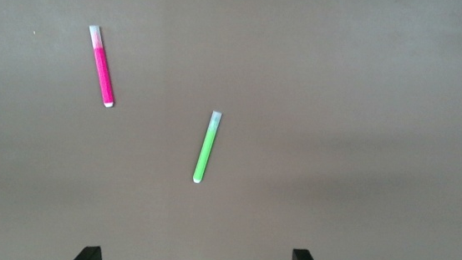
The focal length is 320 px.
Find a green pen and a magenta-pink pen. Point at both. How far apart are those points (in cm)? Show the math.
Green pen: pixel (215, 119), depth: about 56.3 cm
Magenta-pink pen: pixel (104, 74), depth: about 54.1 cm
Gap in the image plane: about 20.0 cm
Depth gap = 56.3 - 54.1 = 2.2 cm
Distance = sqrt(gap in the image plane^2 + depth gap^2) = sqrt(20.0^2 + 2.2^2) = 20.1 cm
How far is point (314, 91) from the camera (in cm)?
56.1
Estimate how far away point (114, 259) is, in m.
0.623
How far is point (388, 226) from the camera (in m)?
0.620
